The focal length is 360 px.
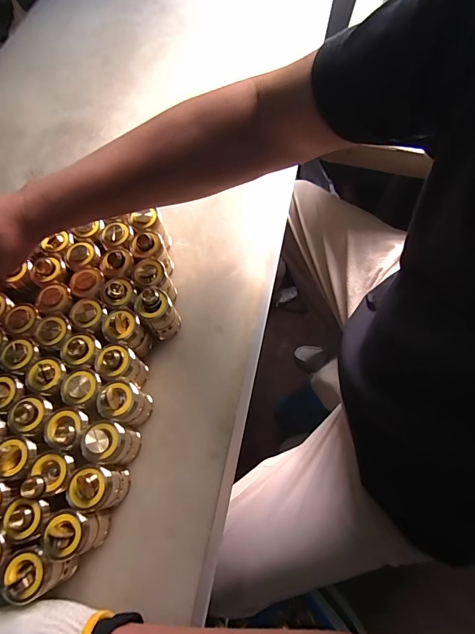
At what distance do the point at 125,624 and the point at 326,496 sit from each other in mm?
299

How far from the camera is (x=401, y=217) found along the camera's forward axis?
1.022 meters

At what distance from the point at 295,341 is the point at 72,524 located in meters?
0.924

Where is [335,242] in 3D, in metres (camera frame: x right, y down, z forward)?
(0.174, -0.131, 0.643)

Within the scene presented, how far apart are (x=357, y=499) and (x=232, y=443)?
8.94 inches

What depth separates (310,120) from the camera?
319 millimetres

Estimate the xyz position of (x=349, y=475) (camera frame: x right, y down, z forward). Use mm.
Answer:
(159, 225, 515)

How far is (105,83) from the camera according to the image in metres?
0.621

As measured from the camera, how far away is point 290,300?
1.232 m

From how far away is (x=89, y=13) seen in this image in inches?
27.88

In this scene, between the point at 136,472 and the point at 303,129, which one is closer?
the point at 303,129

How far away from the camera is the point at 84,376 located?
36.3 centimetres

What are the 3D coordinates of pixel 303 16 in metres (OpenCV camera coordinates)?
(0.140, -0.637, 0.766)

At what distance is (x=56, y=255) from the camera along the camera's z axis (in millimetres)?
423

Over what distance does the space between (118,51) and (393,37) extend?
59.1cm

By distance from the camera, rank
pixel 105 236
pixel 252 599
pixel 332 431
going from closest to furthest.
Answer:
pixel 105 236 → pixel 252 599 → pixel 332 431

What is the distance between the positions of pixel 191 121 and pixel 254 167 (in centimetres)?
7.4

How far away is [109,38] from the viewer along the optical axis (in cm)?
65.8

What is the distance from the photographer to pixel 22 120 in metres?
0.582

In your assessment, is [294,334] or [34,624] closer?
[34,624]

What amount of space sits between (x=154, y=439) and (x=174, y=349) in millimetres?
103

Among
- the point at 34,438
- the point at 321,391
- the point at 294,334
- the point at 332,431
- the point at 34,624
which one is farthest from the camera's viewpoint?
the point at 294,334
